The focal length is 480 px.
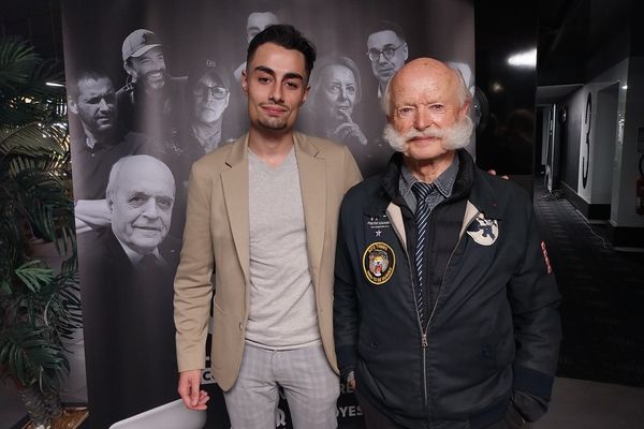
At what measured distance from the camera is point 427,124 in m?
1.28

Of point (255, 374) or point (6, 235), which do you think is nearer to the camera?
point (255, 374)

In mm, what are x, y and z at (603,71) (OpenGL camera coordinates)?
(4891, 2487, -8359)

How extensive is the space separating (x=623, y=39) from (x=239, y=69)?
6851 millimetres

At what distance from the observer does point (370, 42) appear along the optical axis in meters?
2.21

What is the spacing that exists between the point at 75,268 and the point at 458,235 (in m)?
2.23

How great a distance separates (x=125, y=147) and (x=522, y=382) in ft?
6.15

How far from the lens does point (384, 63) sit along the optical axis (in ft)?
7.29

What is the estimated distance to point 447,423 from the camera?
1.26 m

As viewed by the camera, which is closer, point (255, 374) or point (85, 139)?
point (255, 374)

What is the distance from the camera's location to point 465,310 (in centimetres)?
124

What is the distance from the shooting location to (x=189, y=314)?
1.62 metres

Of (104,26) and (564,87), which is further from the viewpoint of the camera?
(564,87)

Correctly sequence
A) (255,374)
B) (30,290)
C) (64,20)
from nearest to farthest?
(255,374) < (64,20) < (30,290)

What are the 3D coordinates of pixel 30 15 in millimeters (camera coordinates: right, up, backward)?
(-1756, 1200, -2902)

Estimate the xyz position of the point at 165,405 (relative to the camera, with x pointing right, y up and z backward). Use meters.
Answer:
(-0.54, -0.66, -1.65)

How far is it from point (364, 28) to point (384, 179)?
1.14 metres

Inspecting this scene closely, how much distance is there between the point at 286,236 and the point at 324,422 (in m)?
0.67

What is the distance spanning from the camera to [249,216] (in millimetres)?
1527

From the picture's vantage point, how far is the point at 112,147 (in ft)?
7.27

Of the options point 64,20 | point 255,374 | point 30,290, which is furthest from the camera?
point 30,290

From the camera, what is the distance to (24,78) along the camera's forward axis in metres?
2.38

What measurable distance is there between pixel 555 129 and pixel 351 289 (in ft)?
55.6
